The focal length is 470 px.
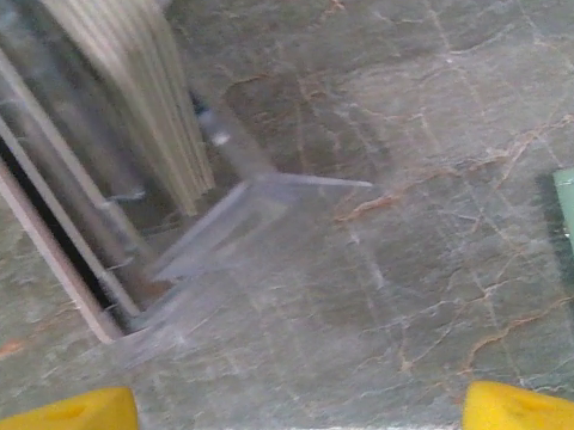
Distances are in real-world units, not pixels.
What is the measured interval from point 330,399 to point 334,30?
4.86 inches

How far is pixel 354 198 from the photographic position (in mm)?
153

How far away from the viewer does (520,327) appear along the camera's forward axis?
0.138 meters

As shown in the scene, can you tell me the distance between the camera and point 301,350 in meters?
0.161

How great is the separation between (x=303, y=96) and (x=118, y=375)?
0.430ft

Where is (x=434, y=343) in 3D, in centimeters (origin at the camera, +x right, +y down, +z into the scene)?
(4.7, 4.1, 14.7)

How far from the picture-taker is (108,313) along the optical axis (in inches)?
4.85

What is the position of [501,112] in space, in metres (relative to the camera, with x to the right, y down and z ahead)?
(0.063, -0.030, 0.137)

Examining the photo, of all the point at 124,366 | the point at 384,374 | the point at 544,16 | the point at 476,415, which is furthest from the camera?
the point at 124,366

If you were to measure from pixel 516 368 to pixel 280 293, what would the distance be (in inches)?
3.09

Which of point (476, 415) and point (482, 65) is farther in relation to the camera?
point (482, 65)

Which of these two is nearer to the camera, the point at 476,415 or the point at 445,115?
the point at 476,415

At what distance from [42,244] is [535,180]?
0.457 ft

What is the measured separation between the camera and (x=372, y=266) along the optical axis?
152 millimetres

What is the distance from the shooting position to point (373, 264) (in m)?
0.152

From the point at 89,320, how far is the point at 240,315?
0.059 metres

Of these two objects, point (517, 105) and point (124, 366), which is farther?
point (124, 366)

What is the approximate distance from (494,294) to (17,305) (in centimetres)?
19.1

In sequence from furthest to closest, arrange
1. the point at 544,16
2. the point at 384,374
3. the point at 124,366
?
1. the point at 124,366
2. the point at 384,374
3. the point at 544,16

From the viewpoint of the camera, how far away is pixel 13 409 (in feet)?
0.678

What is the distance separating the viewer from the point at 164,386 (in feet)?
0.592

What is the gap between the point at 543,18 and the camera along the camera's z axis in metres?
0.132

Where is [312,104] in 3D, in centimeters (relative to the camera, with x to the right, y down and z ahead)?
(0.9, -3.6, 15.5)
